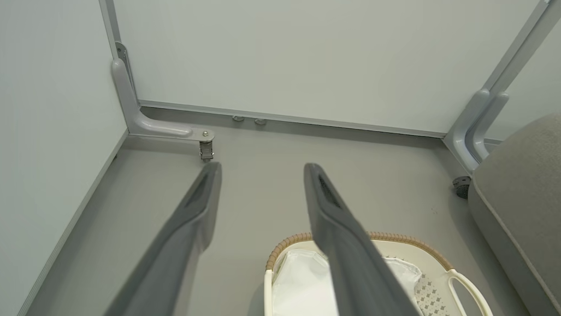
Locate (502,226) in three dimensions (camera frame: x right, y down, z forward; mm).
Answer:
(450, 139, 565)

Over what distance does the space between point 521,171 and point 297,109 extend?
505 mm

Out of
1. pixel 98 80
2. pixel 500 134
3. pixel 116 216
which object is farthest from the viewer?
pixel 500 134

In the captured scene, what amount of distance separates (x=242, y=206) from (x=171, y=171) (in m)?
0.207

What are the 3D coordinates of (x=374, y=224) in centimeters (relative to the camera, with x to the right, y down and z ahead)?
(22.2, 15.8, 65.4)

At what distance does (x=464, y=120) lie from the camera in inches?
32.16

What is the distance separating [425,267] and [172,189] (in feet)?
1.747

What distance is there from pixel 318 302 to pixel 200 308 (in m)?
0.205

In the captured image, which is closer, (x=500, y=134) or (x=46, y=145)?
(x=46, y=145)

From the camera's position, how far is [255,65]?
0.671 m

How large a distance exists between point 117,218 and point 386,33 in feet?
2.420

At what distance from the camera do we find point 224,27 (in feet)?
1.971

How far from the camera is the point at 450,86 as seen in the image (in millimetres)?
751

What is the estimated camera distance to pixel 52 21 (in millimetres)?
333

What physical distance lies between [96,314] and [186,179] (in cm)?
32.6

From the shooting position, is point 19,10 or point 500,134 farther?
point 500,134

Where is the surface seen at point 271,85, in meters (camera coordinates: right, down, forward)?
(-0.024, -0.195, 0.711)

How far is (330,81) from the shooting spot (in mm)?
715

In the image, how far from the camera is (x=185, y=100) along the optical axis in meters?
0.723

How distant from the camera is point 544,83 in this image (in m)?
0.763

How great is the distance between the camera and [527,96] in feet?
2.592

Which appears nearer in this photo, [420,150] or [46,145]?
[46,145]

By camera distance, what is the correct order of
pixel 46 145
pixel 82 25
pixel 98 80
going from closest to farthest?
pixel 46 145 → pixel 82 25 → pixel 98 80
